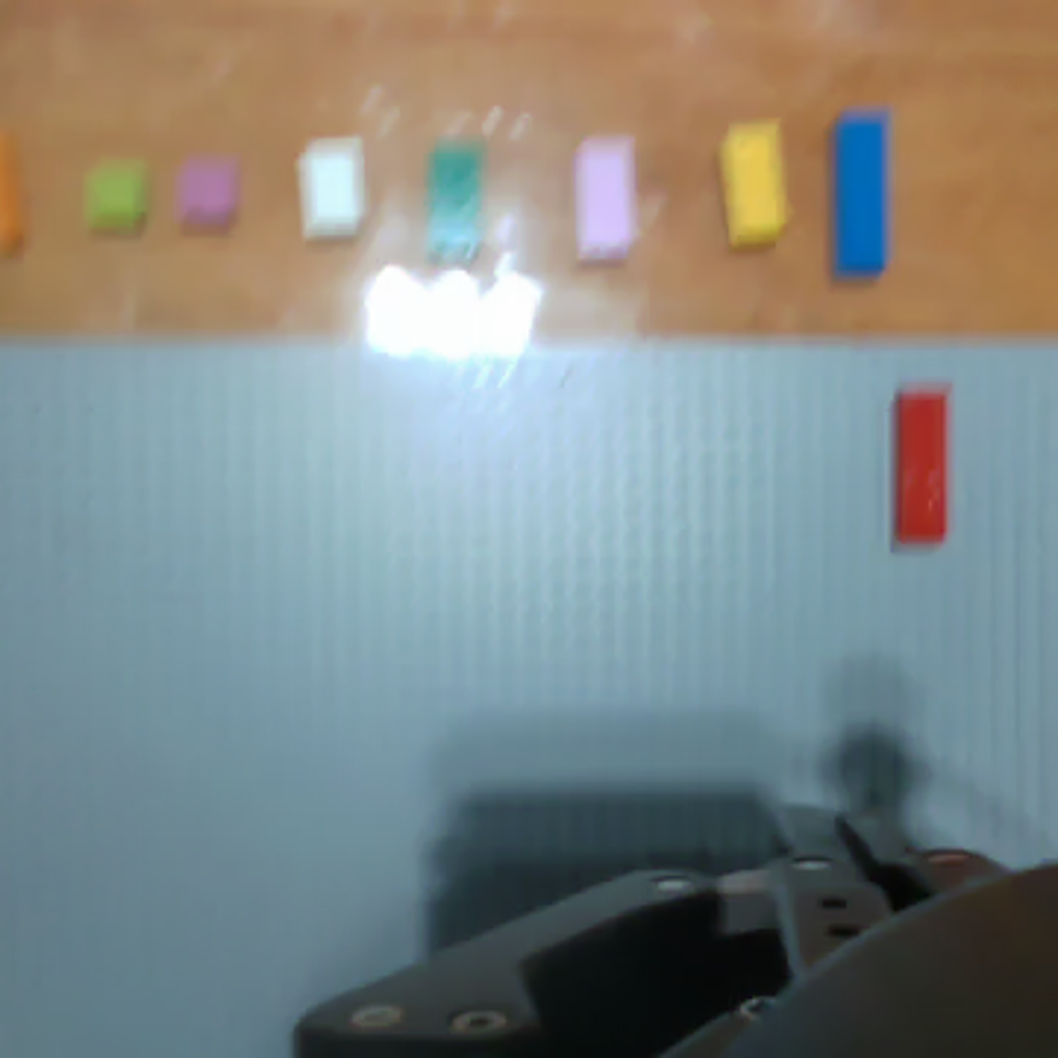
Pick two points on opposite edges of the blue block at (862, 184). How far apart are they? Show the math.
Actual size ≈ 5.2 cm
Endpoints: (862, 110), (862, 277)
Size in pixels = 277 - 110 = 167 px
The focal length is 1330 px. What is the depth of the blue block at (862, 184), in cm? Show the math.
Distance from the camera = focal length × actual size / size in pixels = 1330 × 5.2 / 167 = 41.4 cm
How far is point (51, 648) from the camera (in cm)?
40.6
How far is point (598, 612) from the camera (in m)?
0.421
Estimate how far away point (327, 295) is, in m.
0.416
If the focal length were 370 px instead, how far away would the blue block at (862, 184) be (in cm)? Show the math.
Distance from the camera = focal length × actual size / size in pixels = 370 × 5.2 / 167 = 11.5 cm
